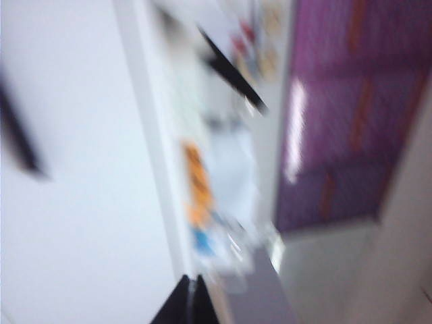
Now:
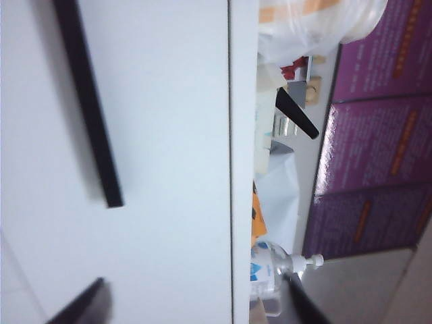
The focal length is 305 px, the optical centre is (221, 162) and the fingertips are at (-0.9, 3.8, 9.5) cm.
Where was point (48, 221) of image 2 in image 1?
out of view
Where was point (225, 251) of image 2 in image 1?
[161, 221]
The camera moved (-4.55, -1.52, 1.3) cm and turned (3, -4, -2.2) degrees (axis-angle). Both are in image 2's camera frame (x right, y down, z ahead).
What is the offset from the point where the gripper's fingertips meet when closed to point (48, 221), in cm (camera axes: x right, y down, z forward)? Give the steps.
Same point in image 1: out of view, so can't triangulate
Depth ≈ 25.4 cm
Right of the camera ≈ -14.2 cm
Down from the camera ≈ 4.9 cm
From the fingertips = (right, down, depth) - fingertips = (-14.2, 4.9, 25.4) - (-0.9, 3.8, 9.5) = (-13.3, 1.1, 15.9) cm
Would the fingertips close on that exact spot? no
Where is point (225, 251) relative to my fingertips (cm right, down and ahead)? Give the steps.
Same point in image 1: (161, 221)
Lens distortion: small
Corrected for the turn = (161, 221) rotated by (-3, 4, 2.2) degrees = (180, 235)
Disparity in x = 180 - 225 = -45 px
Pixels from centre = 180 - 221 = -41 px
Depth = (focal length · move right - pixels from centre · move ahead) / disparity = (305 · (-4.55) - (-41) · 1.3) / (-45) = (-1387.75 - (-53.3)) / (-45) = -1334.45 / (-45) = 29.7 cm
Right of the camera = (x - centre x) · depth / focal length = (225 - 221) · 29.7 / 305 = 0.4 cm
Down from the camera = (y - centre y) · depth / focal length = (251 - 162) · 29.7 / 305 = 8.7 cm
From the fingertips = (right, down, depth) - fingertips = (0.4, 8.7, 29.7) - (-0.9, 3.8, 9.5) = (1.3, 4.9, 20.2) cm
Would the fingertips close on that exact spot? no
